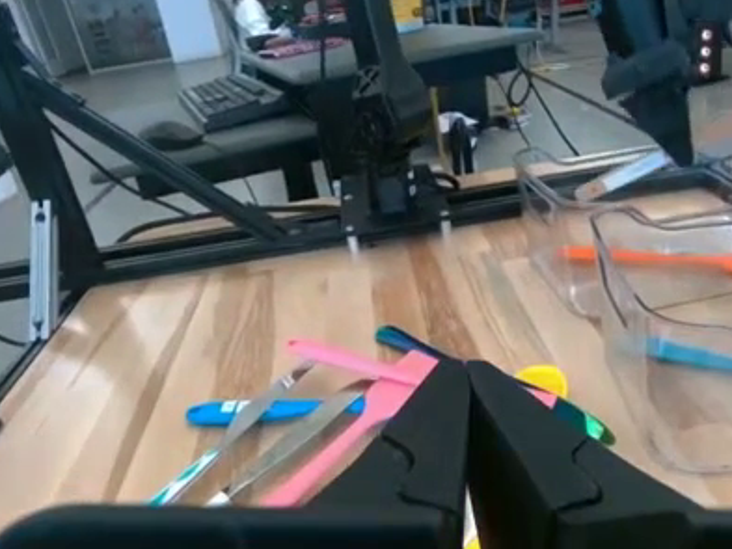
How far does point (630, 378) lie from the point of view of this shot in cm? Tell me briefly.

The camera sees point (630, 378) at a depth of 41.2 centimetres.

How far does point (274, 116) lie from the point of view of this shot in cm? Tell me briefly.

The camera sees point (274, 116) at a depth of 104.1 centimetres.

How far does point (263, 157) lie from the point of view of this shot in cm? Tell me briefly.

The camera sees point (263, 157) at a depth of 95.4 centimetres.

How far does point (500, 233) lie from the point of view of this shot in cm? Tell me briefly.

The camera sees point (500, 233) at a depth of 66.8 centimetres.

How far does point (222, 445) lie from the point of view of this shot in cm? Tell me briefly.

The camera sees point (222, 445) at a depth of 40.9 centimetres.

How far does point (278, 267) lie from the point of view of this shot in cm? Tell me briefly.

The camera sees point (278, 267) at a depth of 68.0 centimetres.

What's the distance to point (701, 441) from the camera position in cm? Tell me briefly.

Looking through the camera, point (701, 441) is about 35.2 centimetres away.

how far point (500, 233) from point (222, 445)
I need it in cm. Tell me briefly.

A straight line from point (500, 233) to point (222, 445) would be 39.1 centimetres long.

